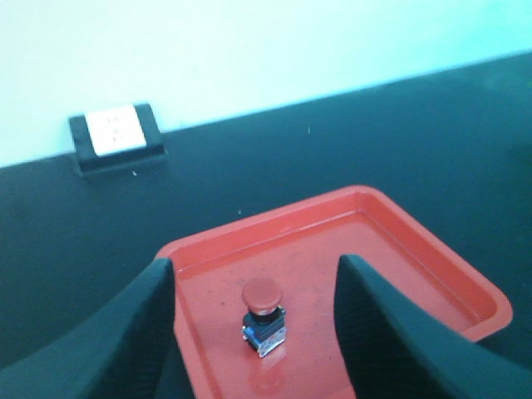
Q: Does shifting the gripper leftward increase its distance from the red tray at pixel (293, 244)?
A: Yes.
Q: Can you tell me whether the gripper should move up or down in the image to get closer to the red button?
A: Down.
Q: Would the gripper's fingertips be past the red tray at pixel (293, 244) after a 30 in push forward?
A: Yes.
Q: Work out the camera-relative left/right, up/down and forward/back move that takes the red tray at pixel (293, 244) to the spot where the red button at pixel (261, 293) is.
A: 1.7 in to the left, 0.8 in down, 6.4 in back.
